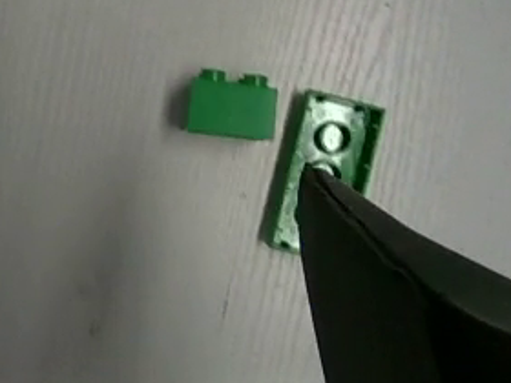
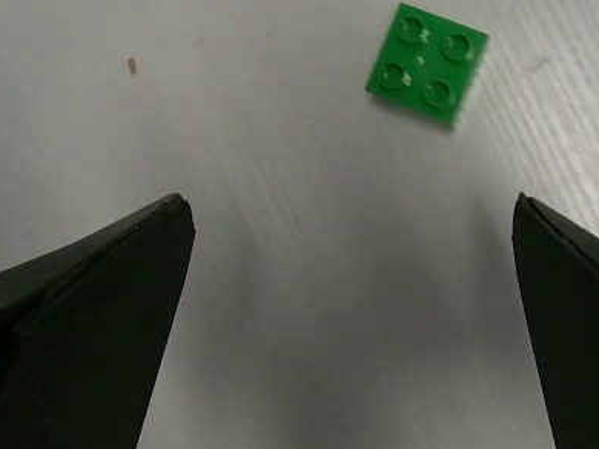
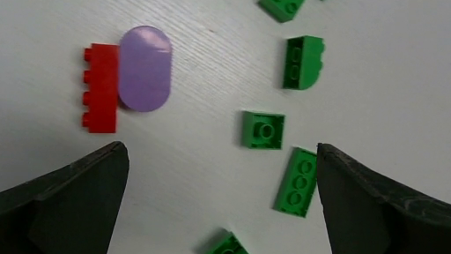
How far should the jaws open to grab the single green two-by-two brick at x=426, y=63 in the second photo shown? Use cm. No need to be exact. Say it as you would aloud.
three centimetres
